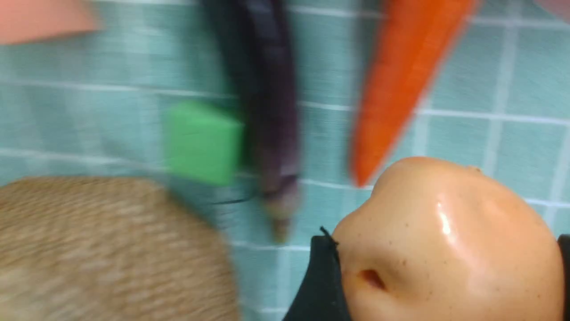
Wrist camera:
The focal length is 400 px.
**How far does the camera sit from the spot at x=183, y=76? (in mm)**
233 millimetres

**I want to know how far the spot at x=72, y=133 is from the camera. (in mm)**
256 millimetres

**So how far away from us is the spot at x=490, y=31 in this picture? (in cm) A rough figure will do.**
21 centimetres

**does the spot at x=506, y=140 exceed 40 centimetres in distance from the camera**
no

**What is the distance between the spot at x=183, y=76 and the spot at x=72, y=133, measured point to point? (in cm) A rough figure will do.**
8 centimetres

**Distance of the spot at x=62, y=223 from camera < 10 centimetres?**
no

